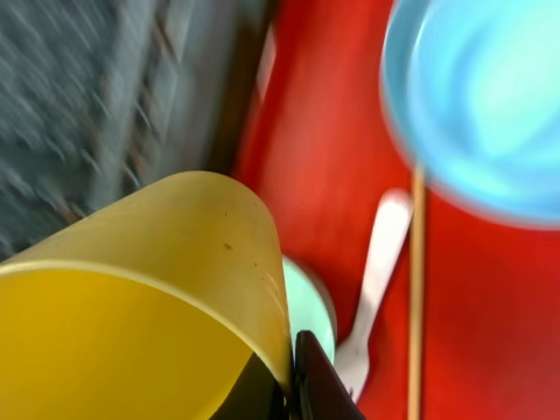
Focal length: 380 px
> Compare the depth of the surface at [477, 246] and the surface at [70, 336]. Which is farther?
surface at [477, 246]
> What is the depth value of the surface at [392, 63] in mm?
234
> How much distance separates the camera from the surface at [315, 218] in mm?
277
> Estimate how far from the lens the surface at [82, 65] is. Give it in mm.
354
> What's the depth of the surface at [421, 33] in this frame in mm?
230
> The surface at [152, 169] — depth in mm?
250
